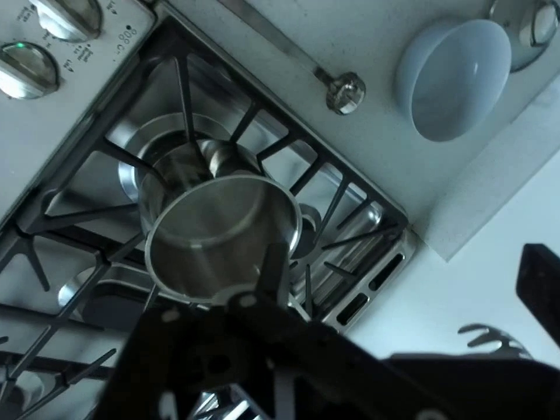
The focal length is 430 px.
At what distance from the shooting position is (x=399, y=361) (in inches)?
3.84

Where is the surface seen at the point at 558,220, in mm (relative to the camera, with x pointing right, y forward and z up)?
(465, 676, -17)

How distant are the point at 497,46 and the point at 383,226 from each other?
34.6cm

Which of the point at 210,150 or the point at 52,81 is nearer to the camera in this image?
the point at 52,81

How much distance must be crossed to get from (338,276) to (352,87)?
14.88 inches

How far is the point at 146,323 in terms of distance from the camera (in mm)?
107

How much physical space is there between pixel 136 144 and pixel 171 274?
16.9 centimetres

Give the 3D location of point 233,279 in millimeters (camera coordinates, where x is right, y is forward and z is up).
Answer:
(-56, 529, -85)

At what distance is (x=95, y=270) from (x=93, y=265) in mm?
17

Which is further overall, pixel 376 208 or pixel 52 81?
pixel 376 208

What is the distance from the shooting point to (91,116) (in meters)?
0.454

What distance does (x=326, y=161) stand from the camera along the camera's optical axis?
1.991 ft

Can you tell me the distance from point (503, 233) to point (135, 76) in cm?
63.5

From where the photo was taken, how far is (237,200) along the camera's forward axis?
22.14 inches

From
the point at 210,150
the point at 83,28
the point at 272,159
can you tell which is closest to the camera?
the point at 83,28

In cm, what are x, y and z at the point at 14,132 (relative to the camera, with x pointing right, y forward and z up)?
(-25.9, 44.7, 7.6)

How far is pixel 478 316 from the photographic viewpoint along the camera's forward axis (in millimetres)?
703

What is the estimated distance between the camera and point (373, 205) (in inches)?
28.70

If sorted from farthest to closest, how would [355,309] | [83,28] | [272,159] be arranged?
1. [355,309]
2. [272,159]
3. [83,28]

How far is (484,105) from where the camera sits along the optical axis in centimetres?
63.9

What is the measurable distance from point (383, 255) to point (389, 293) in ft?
0.326

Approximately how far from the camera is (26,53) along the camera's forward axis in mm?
412

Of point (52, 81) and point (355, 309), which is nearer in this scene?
point (52, 81)
